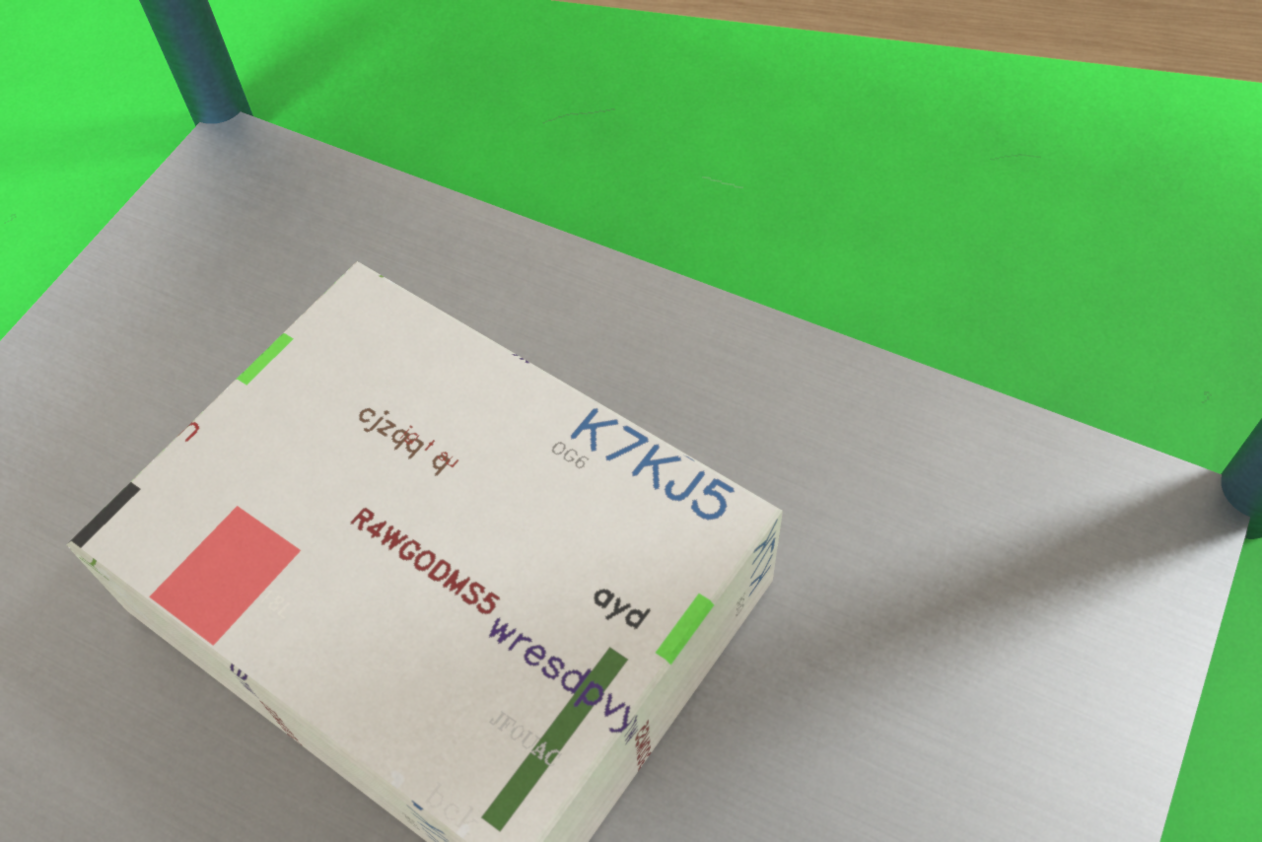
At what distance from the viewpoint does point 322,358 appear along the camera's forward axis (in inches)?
8.23

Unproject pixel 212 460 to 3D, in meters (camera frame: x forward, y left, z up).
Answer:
(0.199, 0.066, -0.006)

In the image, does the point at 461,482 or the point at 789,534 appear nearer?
the point at 461,482

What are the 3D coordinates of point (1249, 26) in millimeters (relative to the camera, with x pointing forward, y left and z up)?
(1234, -599, 382)

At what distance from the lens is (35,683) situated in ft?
0.687

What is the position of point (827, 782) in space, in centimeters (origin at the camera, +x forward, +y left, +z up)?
(19.7, -3.0, -5.6)

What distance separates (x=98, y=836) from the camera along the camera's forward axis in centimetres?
19.6

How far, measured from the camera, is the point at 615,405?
0.234 m

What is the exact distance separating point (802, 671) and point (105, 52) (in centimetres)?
21.8

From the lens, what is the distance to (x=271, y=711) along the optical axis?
0.190 meters

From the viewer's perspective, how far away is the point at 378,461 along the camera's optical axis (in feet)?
0.651

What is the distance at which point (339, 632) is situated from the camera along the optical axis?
7.23 inches

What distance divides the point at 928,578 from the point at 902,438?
0.090ft

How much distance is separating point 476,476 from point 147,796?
72 millimetres

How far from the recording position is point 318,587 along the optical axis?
18.7cm

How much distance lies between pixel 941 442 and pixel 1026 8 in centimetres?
115.9

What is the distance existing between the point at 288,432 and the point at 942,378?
4.60 inches

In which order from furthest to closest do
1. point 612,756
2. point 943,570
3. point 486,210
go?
point 486,210
point 943,570
point 612,756

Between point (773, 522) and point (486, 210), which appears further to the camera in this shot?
point (486, 210)

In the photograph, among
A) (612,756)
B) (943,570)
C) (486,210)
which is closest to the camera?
(612,756)

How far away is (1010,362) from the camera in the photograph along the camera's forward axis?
0.245 m

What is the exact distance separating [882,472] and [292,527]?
101mm
